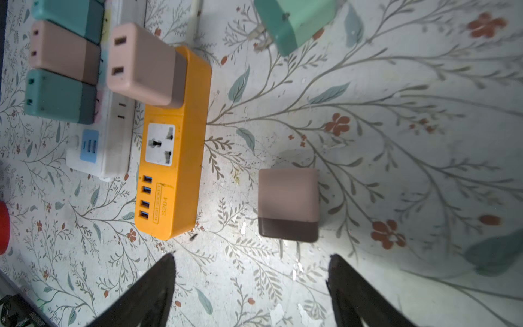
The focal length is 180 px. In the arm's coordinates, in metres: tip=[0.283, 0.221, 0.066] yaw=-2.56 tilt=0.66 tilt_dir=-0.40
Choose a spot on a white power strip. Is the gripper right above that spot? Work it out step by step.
White power strip: at (99, 150)
Going straight down, the gripper lands at: (273, 244)
Gap right in the image ≈ -0.199 m
Gap up in the image ≈ 0.067 m
Image right, in the arm's axes = (cos(yaw), sin(yaw)) = (cos(-2.56), sin(-2.56)) = (-0.836, -0.549)
Image up, in the arm's axes = (-sin(yaw), cos(yaw)) = (0.549, -0.836)
Move = gap right · image right + gap up · image up = -0.199 · (-0.836, -0.549) + 0.067 · (0.549, -0.836) = (0.203, 0.053) m
Goal = tip + move = (0.283, 0.221) + (0.203, 0.053) = (0.486, 0.274) m
Length of the move = √(0.203² + 0.053²) = 0.210 m
Lined up (within 0.02 m)? 0.210 ≥ 0.02, so no
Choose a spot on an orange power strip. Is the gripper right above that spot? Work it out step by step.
Orange power strip: at (169, 179)
Going straight down, the gripper lands at: (273, 244)
Gap right in the image ≈ -0.092 m
Gap up in the image ≈ 0.039 m
Image right, in the arm's axes = (cos(yaw), sin(yaw)) = (cos(-2.56), sin(-2.56)) = (-0.836, -0.549)
Image up, in the arm's axes = (-sin(yaw), cos(yaw)) = (0.549, -0.836)
Move = gap right · image right + gap up · image up = -0.092 · (-0.836, -0.549) + 0.039 · (0.549, -0.836) = (0.098, 0.018) m
Goal = tip + move = (0.283, 0.221) + (0.098, 0.018) = (0.381, 0.239) m
Length of the move = √(0.098² + 0.018²) = 0.100 m
Lined up (within 0.02 m)? 0.100 ≥ 0.02, so no
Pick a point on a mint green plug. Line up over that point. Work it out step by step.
Mint green plug: at (293, 19)
Going straight down, the gripper lands at: (273, 244)
Gap right in the image ≈ 0.016 m
Gap up in the image ≈ 0.141 m
Image right, in the arm's axes = (cos(yaw), sin(yaw)) = (cos(-2.56), sin(-2.56)) = (-0.836, -0.549)
Image up, in the arm's axes = (-sin(yaw), cos(yaw)) = (0.549, -0.836)
Move = gap right · image right + gap up · image up = 0.016 · (-0.836, -0.549) + 0.141 · (0.549, -0.836) = (0.064, -0.127) m
Goal = tip + move = (0.283, 0.221) + (0.064, -0.127) = (0.347, 0.094) m
Length of the move = √(0.064² + (-0.127)²) = 0.142 m
Lined up before moving (within 0.02 m)? 0.142 ≥ 0.02, so no
